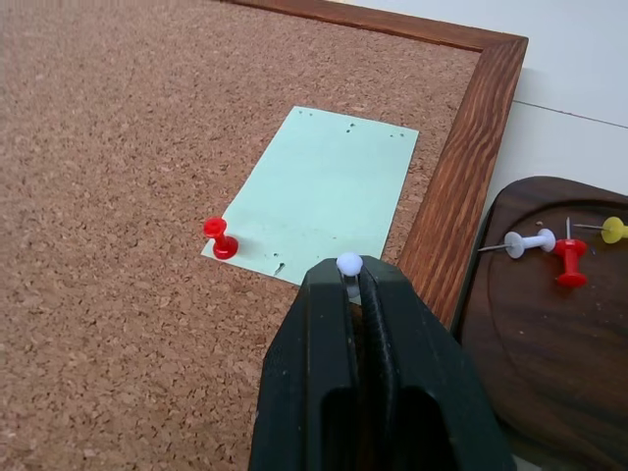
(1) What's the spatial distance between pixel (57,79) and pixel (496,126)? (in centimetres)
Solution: About 18.4 cm, straight-line.
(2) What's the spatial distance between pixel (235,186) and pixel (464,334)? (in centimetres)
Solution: About 8.2 cm, straight-line.
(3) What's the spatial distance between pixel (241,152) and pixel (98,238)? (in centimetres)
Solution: About 5.5 cm, straight-line.
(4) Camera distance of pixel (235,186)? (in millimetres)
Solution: The camera is 129 mm from pixel (235,186).
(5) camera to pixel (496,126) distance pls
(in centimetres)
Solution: 14.1 cm, roughly.
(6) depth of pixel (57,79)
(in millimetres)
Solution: Its depth is about 168 mm.
